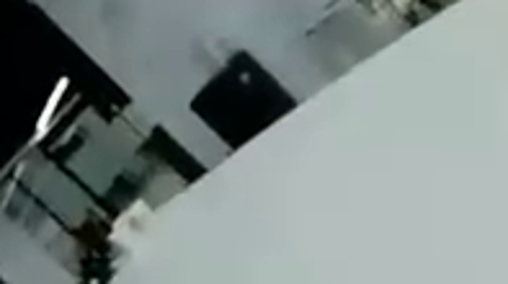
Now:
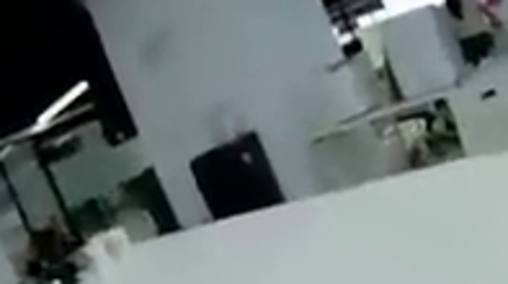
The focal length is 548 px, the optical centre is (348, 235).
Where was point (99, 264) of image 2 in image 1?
[128, 246]
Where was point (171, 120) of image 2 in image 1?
[157, 72]
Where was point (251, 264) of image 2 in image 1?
[276, 192]
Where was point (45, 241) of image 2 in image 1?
[88, 235]
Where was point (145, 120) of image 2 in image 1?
[133, 83]
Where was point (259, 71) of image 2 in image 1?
out of view
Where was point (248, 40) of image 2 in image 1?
out of view
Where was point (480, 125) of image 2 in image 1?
out of view
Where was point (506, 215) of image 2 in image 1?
out of view
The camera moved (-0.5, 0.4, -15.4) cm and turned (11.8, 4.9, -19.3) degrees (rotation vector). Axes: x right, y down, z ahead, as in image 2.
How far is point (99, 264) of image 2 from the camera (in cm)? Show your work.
Match in image 1: (128, 246)
Lens distortion: too large to triangulate
Estimated depth ≈ 150.4 cm
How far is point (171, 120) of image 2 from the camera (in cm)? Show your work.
Match in image 1: (157, 72)
Lens distortion: too large to triangulate
Estimated depth ≈ 318.0 cm
